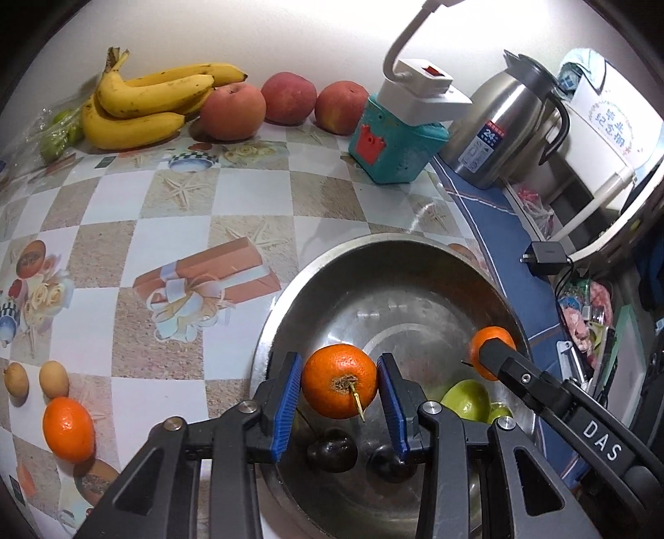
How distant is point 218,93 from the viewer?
0.180 m

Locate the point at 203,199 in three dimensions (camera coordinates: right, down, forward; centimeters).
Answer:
(-11.1, -7.7, 18.1)

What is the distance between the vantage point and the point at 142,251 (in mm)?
145

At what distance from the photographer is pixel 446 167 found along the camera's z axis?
0.363 metres

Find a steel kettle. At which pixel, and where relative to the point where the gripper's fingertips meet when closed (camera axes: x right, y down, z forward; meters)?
[506, 129], offset (0.272, -0.295, 0.144)

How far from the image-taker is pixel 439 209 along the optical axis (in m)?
0.282

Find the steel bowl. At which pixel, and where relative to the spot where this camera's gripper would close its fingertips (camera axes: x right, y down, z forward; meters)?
(374, 253), offset (0.027, -0.062, 0.044)

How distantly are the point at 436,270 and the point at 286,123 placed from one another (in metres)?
0.252

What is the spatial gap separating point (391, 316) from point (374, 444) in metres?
0.094

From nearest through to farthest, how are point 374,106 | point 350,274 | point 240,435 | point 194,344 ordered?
point 240,435
point 194,344
point 350,274
point 374,106

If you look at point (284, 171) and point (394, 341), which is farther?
point (284, 171)

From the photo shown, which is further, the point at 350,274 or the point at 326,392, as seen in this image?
the point at 350,274

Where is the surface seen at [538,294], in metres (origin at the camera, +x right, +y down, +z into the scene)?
(0.305, 0.003, 0.295)

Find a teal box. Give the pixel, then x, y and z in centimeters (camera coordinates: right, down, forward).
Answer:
[394,145], at (5.8, -14.5, 21.7)

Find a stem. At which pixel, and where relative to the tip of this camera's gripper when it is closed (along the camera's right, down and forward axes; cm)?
[357,399], offset (0.9, 1.2, -2.6)

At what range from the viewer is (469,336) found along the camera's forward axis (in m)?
0.205

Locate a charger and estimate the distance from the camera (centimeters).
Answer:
[548, 259], 28.2 centimeters

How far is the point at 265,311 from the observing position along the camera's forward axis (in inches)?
6.29

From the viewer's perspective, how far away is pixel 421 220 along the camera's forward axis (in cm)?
25.8

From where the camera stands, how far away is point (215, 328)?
14.4 cm

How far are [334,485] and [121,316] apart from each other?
172 mm

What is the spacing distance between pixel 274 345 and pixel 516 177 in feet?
2.148
